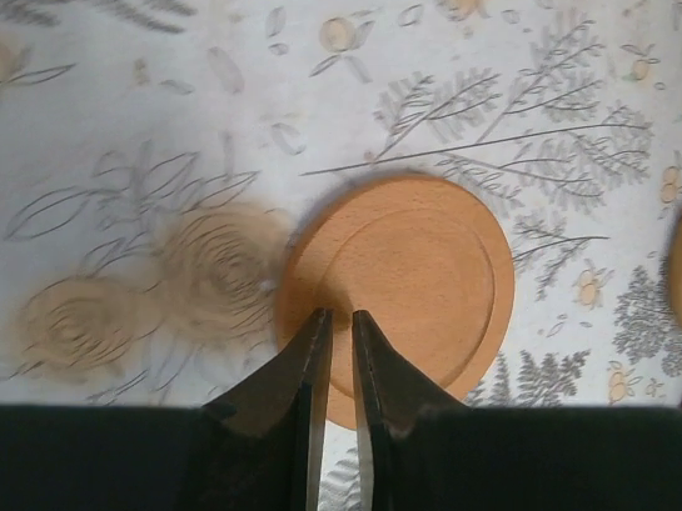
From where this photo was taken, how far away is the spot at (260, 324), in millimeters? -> Its depth is about 150 mm.
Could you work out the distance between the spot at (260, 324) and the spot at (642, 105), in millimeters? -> Best guess: 176 mm.
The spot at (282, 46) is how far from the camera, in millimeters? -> The camera is 136 mm from the spot at (282, 46).
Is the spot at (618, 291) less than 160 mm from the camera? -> no
